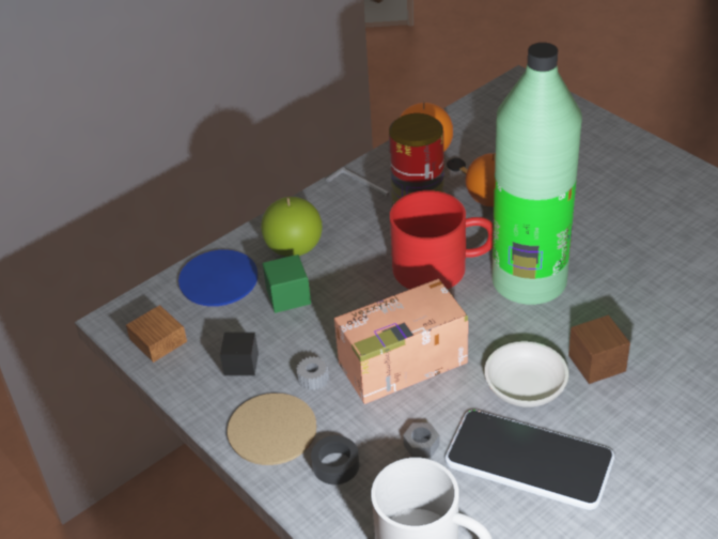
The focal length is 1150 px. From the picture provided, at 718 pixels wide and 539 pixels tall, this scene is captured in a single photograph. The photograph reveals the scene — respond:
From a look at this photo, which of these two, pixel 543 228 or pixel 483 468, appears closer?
pixel 483 468

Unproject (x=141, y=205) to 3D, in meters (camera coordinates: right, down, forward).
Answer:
(-0.343, -0.100, 1.821)

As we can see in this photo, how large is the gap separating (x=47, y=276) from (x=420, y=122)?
690 millimetres

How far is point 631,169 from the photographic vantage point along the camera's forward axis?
4.906ft

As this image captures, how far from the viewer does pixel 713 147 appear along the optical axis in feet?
9.086

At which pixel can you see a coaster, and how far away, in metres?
[218,278], 1.381 metres

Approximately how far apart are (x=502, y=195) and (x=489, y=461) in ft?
0.942

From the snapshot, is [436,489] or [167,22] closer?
[436,489]

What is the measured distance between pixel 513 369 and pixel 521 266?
0.119 m

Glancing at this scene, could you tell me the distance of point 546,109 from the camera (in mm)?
1159

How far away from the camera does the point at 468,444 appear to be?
1172mm

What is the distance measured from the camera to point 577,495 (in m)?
1.118

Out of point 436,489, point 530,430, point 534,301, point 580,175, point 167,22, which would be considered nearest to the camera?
point 436,489

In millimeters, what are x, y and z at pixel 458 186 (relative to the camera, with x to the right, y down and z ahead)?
(129, -107, 1490)

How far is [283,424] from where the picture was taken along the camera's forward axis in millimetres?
1211

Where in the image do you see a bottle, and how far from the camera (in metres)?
(535, 182), 1.204 metres

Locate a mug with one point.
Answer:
[433, 252]

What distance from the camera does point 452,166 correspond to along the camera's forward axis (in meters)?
1.515

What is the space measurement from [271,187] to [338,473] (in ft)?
3.079

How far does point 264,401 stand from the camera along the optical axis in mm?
1235
